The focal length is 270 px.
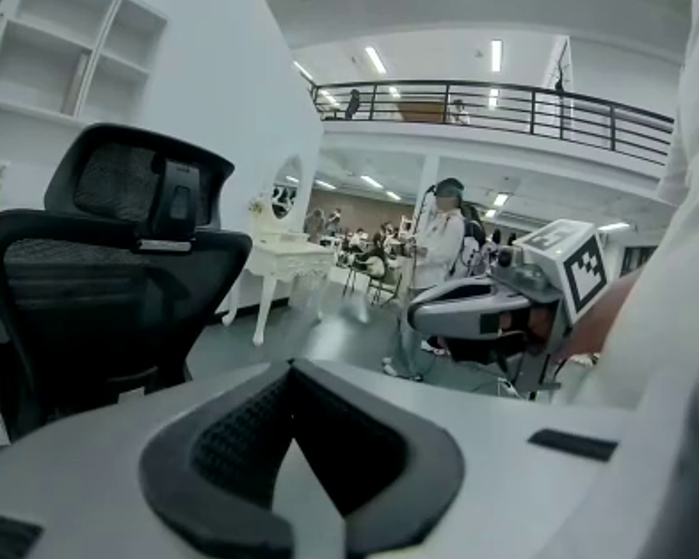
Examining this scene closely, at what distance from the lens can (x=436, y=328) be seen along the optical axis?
0.819 feet

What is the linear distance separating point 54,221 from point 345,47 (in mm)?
6916

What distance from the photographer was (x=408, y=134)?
3948 millimetres

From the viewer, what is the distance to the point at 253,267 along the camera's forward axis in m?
2.003

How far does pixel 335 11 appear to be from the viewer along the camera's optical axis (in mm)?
3802

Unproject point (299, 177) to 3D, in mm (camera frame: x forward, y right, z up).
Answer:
(2514, -477, 1021)

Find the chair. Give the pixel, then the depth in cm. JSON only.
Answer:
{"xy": [112, 289], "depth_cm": 33.7}

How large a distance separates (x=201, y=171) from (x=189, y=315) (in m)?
0.329

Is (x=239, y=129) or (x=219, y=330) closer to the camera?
(x=239, y=129)

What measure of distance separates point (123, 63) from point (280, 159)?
4.937 ft

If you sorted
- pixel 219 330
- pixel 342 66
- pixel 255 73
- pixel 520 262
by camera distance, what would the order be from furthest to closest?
1. pixel 342 66
2. pixel 219 330
3. pixel 255 73
4. pixel 520 262

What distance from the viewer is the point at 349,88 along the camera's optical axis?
15.018 ft

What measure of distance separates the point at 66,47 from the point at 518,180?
573.6 centimetres

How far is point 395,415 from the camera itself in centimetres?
7.9

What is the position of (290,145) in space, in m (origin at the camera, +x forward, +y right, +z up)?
(2.162, -0.497, 1.205)

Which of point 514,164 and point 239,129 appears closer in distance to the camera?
point 239,129

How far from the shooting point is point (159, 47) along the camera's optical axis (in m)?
0.758

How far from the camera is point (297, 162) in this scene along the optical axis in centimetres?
240.5
